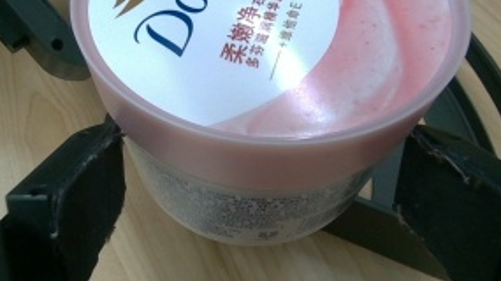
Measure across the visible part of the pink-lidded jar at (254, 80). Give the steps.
Real span ≈ 6.6 cm
Endpoints: (94, 80), (449, 80)
Span in the image = 449 - 94 = 355 px
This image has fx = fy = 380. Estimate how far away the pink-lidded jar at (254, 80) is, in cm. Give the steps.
Distance from the camera = focal length · real span / span in the image = 380 · 6.6 / 355 = 7.1 cm
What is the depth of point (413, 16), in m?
0.077
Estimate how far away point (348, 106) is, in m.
0.066
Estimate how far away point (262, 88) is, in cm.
6.8
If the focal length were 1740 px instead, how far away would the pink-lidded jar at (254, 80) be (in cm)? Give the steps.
Distance from the camera = focal length · real span / span in the image = 1740 · 6.6 / 355 = 32.3 cm
